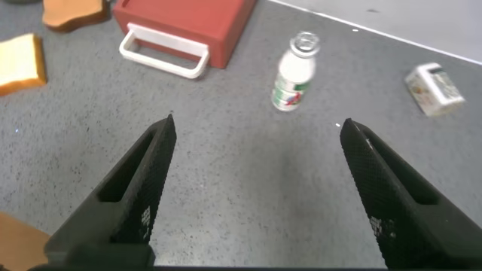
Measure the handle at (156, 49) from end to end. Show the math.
Actual size ~ 15.2 cm
Opposite edges: (123, 40), (206, 64)
Size in the image = sqrt((206 - 123)**2 + (64 - 40)**2) = 86 px
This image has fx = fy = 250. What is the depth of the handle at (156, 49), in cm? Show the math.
Distance from the camera = focal length * actual size / size in the image = 250 * 15.2 / 86 = 44.2 cm
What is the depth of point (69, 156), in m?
0.387
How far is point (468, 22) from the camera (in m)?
0.414
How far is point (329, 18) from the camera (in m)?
0.498
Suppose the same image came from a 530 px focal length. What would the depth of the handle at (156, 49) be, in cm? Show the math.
Distance from the camera = focal length * actual size / size in the image = 530 * 15.2 / 86 = 93.7 cm
